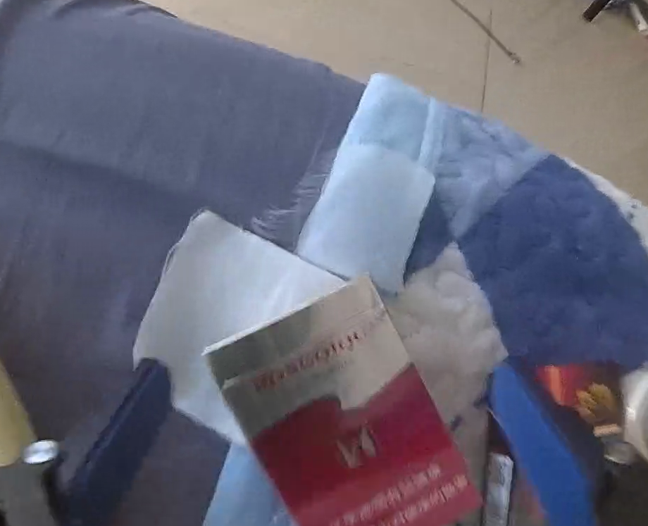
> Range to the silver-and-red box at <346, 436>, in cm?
12.4 cm, roughly.
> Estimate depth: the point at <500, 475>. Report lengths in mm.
The depth is 139 mm.
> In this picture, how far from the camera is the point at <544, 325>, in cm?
16.7 cm, roughly.
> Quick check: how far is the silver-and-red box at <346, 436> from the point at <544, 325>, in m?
0.102 m or so.
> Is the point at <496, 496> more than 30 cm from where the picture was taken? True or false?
False
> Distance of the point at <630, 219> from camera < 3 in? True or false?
False
